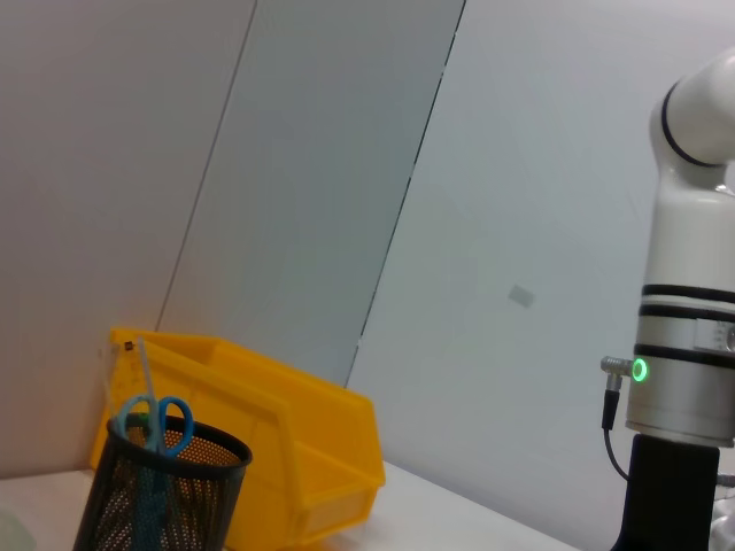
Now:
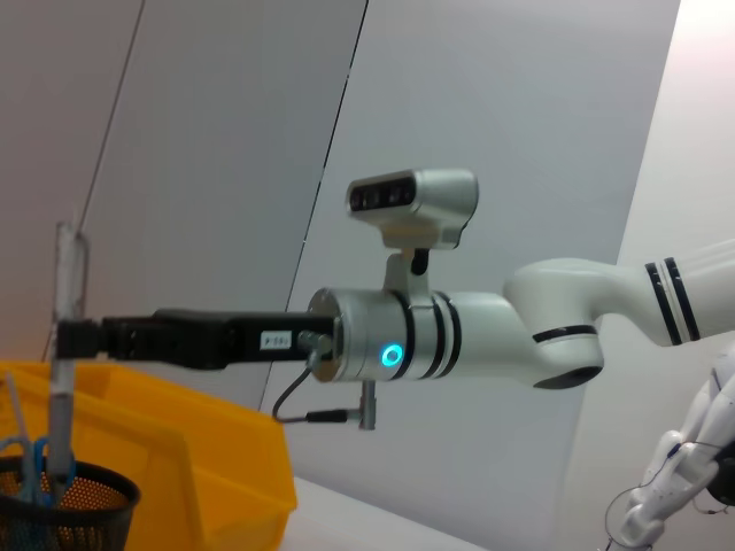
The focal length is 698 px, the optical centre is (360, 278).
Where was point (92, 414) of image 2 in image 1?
[204, 381]
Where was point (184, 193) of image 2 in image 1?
[290, 179]
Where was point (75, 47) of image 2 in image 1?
[200, 40]
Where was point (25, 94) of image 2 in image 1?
[156, 84]
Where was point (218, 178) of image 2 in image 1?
[322, 166]
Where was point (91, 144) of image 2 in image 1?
[210, 131]
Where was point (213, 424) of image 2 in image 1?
[309, 399]
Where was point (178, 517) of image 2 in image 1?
[278, 481]
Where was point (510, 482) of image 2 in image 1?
[596, 480]
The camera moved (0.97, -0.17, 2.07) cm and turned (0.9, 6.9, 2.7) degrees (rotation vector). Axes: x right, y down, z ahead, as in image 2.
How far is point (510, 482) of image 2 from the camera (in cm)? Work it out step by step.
Same point in image 1: (596, 480)
Lens distortion: small
With the camera's turn undone = (596, 480) rotated by (-0.9, -6.9, -2.7) degrees = (516, 476)
Disparity in x = 516 - 510 = 6 px, too small to triangulate
Estimated depth ≈ 85.0 cm
